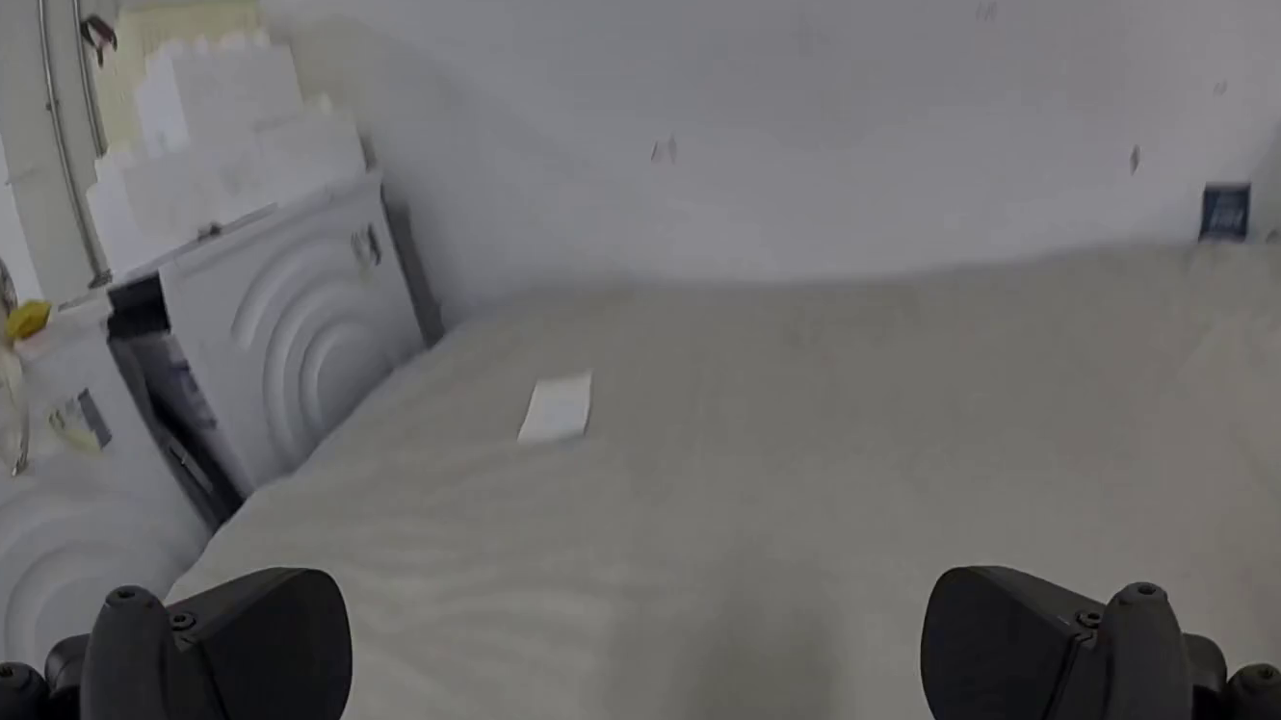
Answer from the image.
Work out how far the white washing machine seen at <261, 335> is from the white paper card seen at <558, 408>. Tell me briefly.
About 51.1 cm apart.
